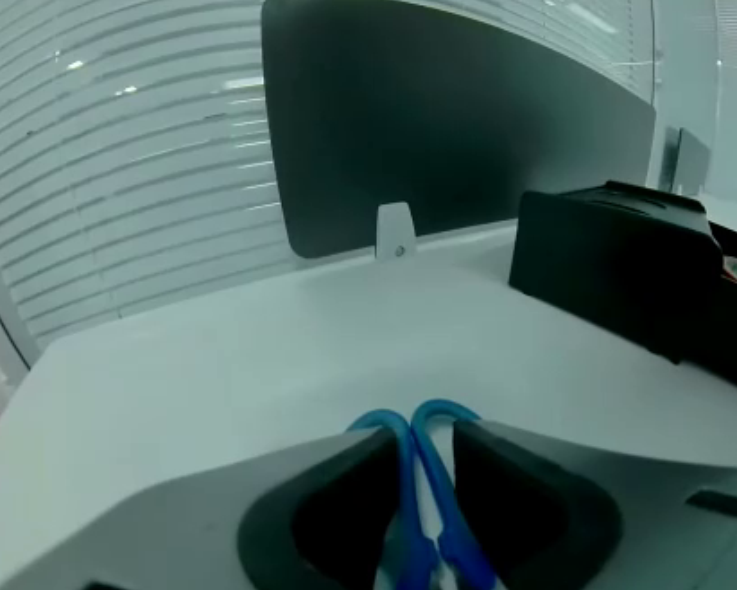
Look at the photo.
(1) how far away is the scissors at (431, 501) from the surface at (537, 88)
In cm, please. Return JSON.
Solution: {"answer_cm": 39.7}
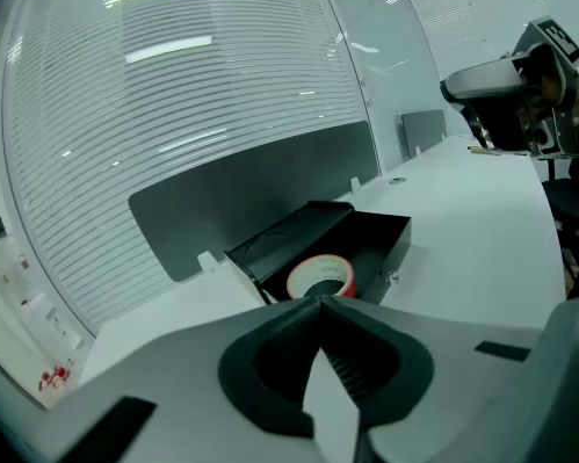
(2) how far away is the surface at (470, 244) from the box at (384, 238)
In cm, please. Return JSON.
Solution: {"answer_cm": 15.0}
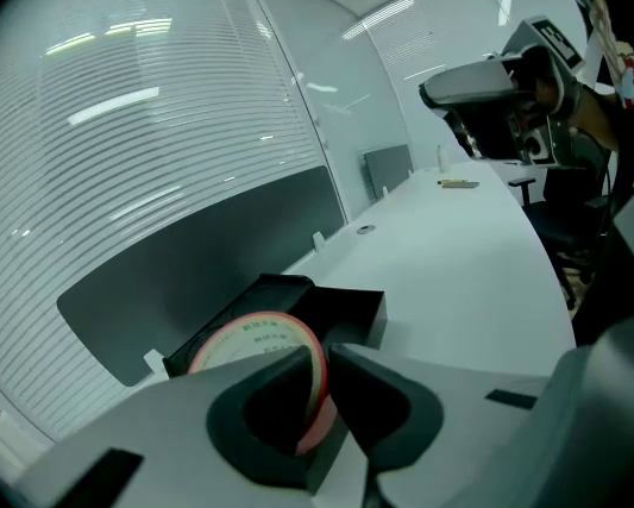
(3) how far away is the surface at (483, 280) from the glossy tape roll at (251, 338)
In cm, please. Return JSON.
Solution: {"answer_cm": 32.4}
